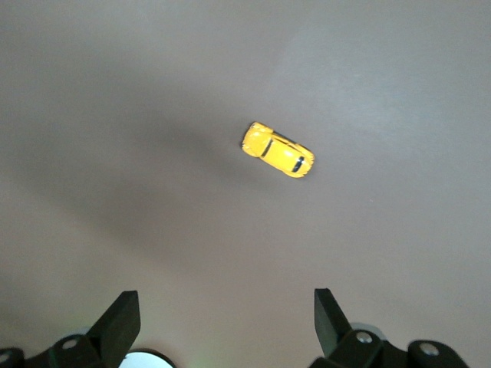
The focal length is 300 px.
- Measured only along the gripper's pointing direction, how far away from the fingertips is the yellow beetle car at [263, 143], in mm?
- roughly 254 mm
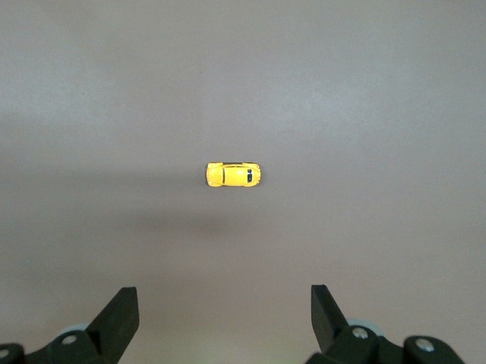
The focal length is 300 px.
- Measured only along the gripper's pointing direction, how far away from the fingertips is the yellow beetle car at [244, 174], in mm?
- roughly 396 mm
